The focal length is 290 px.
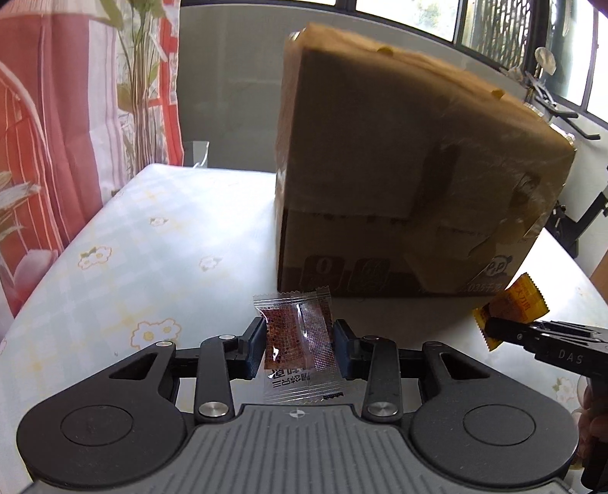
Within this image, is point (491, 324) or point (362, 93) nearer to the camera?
point (362, 93)

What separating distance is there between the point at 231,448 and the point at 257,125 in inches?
58.71

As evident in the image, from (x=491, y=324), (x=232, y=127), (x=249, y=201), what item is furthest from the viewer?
(x=232, y=127)

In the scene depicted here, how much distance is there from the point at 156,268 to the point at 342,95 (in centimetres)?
24.0

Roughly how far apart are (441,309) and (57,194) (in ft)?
1.653

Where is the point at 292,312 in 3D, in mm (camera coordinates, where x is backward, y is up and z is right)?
(-141, -33, -6)

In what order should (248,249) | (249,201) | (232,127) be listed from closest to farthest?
(248,249) < (249,201) < (232,127)

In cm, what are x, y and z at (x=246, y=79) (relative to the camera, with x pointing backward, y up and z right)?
(-120.5, 81.6, -27.2)

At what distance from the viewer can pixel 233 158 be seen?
145.5 cm

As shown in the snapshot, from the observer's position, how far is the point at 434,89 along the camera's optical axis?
15.3 centimetres

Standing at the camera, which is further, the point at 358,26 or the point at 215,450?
the point at 358,26

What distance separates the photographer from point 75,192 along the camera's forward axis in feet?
1.063

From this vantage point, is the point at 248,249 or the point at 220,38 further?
the point at 220,38

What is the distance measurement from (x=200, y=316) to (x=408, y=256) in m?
0.191

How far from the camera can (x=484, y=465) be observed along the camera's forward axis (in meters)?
0.035

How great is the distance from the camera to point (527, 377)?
8.16 inches

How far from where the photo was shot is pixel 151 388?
0.204 ft

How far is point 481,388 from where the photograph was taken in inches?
2.37

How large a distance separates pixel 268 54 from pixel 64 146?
117.5 cm

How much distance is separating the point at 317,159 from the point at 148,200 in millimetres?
307

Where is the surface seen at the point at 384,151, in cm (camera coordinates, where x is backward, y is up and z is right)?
(-18.5, 6.6, 5.5)

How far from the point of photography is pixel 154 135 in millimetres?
551

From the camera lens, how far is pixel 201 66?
112.1 cm
